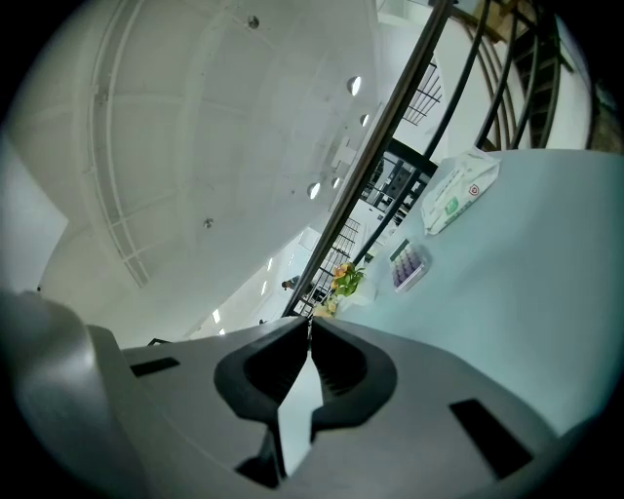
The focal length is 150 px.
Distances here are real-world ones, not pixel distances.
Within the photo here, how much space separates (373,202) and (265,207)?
16.487 feet

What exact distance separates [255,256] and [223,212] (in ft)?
4.023

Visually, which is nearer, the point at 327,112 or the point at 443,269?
the point at 443,269

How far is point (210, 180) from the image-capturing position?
2.299 m

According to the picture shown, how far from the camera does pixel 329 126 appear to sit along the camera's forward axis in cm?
435.1

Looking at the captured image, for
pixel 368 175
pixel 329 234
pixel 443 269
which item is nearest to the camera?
pixel 443 269

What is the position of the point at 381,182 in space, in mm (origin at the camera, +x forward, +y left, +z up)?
(5971, -3087, 2833)

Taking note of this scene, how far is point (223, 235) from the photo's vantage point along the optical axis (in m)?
3.106

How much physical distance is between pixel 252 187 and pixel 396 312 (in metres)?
3.714

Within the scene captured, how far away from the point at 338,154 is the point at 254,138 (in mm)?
3701

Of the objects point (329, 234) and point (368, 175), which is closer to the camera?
point (368, 175)

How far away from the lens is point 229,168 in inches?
98.81

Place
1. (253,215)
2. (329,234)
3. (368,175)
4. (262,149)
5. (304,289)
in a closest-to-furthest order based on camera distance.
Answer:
(368,175)
(329,234)
(304,289)
(262,149)
(253,215)

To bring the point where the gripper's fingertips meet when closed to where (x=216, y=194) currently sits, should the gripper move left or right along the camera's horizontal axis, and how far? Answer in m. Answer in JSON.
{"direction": "left", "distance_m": 1.913}

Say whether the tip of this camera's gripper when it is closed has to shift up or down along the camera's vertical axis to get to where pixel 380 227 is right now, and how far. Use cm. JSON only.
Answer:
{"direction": "up", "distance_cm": 14.0}

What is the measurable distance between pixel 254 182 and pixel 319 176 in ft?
9.681

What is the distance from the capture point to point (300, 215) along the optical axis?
5.113 m

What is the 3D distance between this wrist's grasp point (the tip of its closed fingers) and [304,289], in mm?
975

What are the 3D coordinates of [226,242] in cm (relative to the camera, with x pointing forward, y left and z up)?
(314.2, 201.5, 8.0)

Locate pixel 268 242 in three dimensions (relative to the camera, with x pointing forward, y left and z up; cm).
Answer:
(378.5, 117.4, 9.1)

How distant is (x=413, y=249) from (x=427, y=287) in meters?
0.100

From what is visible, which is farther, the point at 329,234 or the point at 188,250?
the point at 188,250

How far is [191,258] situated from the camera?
8.096 feet

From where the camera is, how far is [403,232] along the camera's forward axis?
0.455m

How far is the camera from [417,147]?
380.2 cm

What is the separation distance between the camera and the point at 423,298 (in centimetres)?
21.6

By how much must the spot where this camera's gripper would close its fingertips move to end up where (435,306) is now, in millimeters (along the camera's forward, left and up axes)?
(74, -198, -42)
